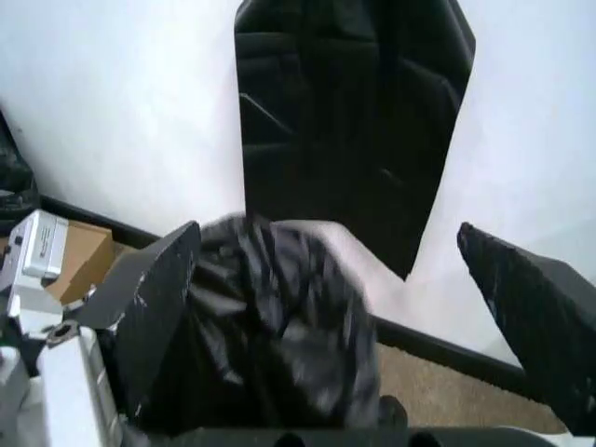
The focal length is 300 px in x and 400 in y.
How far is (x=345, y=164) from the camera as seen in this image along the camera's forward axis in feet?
1.52

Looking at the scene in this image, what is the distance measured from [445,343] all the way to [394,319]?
0.10m

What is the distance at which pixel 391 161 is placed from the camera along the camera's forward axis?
16.31 inches

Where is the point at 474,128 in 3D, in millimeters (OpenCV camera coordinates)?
(244, -96, 402)

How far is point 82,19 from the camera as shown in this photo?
51.7 cm

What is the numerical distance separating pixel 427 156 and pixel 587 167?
0.680 feet

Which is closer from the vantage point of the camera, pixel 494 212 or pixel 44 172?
pixel 494 212

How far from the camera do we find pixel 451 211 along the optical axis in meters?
0.47

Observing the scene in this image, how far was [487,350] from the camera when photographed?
0.57 metres

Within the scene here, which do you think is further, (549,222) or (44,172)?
(44,172)

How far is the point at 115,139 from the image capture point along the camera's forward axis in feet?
2.04

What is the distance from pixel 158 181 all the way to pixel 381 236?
0.46m

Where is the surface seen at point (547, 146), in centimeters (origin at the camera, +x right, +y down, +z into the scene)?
(32.8, -7.5, 38.4)

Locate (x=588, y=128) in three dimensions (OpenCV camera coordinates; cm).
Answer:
(35.8, -8.7, 36.2)

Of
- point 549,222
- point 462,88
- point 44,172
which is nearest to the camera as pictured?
point 462,88

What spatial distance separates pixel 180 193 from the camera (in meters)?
0.64

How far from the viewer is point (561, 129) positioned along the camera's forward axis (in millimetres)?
371

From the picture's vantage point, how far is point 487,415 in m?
0.56

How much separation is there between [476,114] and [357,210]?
0.627ft

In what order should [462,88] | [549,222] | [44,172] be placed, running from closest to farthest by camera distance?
[462,88], [549,222], [44,172]

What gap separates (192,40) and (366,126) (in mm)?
288

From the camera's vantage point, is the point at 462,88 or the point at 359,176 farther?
the point at 359,176

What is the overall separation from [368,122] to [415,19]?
0.364ft
